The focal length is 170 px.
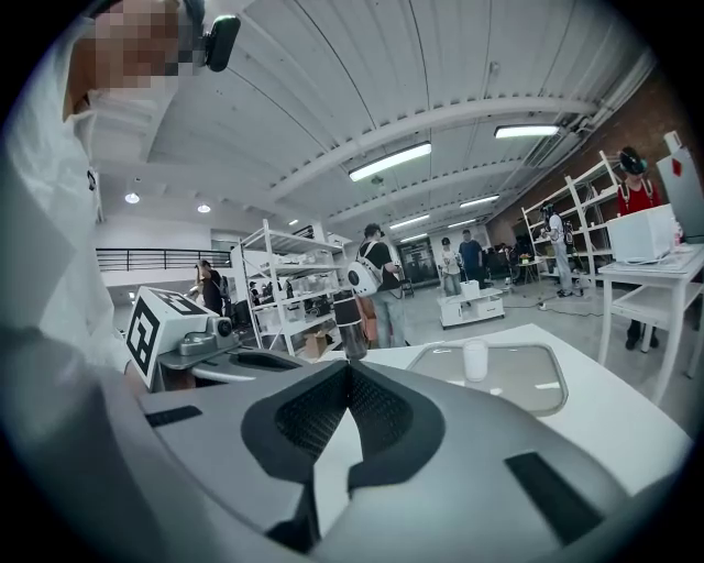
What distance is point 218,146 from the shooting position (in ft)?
4.40

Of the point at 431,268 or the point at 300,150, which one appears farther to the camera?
the point at 431,268

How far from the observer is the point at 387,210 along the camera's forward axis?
4.49 meters

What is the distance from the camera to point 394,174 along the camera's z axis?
2.92 metres

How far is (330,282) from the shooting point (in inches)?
115.05

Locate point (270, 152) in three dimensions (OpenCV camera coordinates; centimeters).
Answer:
(-107.6, -168.1, 175.8)

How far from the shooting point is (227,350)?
15.0 cm

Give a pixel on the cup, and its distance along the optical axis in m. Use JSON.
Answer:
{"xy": [474, 359], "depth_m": 0.286}

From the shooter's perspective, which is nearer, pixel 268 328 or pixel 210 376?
pixel 210 376

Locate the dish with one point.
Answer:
(534, 384)

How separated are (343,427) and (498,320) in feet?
9.37

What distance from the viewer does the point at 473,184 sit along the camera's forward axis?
140.80 inches

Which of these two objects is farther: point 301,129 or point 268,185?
point 268,185

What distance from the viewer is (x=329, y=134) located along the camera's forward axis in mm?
1734

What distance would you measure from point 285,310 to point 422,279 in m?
4.29

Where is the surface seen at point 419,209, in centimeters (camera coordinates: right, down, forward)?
(214.2, -220.7, 481.7)

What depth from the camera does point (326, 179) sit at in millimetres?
2731

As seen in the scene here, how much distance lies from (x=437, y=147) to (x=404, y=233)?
2.95 metres

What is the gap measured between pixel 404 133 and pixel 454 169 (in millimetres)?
2088
